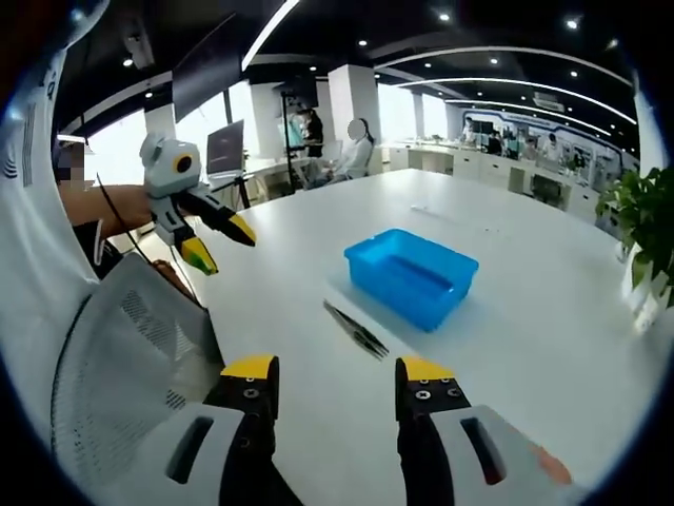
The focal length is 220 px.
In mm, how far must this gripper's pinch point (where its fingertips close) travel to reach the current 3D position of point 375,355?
119

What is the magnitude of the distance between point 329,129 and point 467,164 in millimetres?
2892

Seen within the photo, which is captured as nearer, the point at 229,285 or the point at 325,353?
the point at 325,353

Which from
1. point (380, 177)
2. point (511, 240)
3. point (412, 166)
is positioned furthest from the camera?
point (412, 166)

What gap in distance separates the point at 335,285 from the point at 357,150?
215.9 cm

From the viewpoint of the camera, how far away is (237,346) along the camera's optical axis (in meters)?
0.249

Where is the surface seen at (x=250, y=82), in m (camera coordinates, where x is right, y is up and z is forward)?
(-1.717, 3.370, 3.035)

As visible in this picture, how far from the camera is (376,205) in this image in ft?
2.168

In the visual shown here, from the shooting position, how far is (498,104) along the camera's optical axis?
3.639 m

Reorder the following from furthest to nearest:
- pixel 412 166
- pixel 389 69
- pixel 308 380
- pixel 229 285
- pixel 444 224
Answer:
1. pixel 389 69
2. pixel 412 166
3. pixel 444 224
4. pixel 229 285
5. pixel 308 380

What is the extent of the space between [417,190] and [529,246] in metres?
0.494

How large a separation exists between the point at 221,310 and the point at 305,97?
1.938 metres

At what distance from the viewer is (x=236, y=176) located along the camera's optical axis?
0.809 m

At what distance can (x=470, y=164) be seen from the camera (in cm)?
214.8

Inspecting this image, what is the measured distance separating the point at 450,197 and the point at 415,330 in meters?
0.614

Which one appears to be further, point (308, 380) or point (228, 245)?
point (228, 245)

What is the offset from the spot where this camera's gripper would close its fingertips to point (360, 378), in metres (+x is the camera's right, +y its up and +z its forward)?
(0.018, -0.062, 0.079)

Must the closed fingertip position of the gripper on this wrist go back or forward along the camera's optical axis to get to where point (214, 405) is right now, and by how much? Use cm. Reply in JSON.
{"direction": "back", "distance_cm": 6.7}

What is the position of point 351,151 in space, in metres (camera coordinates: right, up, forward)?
(0.128, 1.169, 2.240)

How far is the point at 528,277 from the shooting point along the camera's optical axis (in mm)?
296

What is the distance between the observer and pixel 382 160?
4.178 m

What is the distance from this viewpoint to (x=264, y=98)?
3264 millimetres

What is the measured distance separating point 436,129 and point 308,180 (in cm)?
457.6

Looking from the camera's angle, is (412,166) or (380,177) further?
(412,166)

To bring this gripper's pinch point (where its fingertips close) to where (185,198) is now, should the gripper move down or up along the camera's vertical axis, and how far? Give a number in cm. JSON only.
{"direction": "up", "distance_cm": 13.9}

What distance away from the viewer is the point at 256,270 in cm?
40.3

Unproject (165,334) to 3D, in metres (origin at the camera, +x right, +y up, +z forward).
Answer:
(-0.221, -0.097, 0.207)
